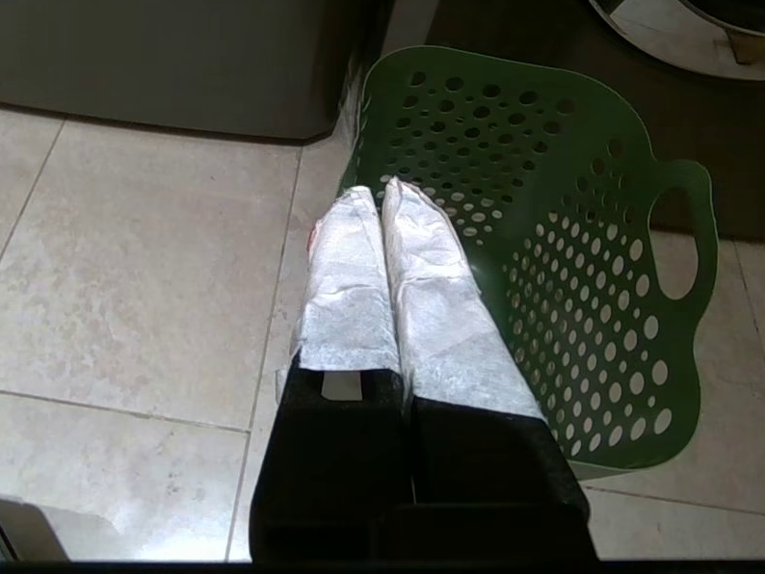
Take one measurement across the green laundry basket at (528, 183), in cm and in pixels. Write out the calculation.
Actual span ≈ 37.9 cm
Edges: (417, 47), (700, 393)
Span in pixels = √((700 - 417)² + (393 - 47)²) = 447 px
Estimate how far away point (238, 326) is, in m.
0.741
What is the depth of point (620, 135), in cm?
60.2
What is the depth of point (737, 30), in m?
0.596
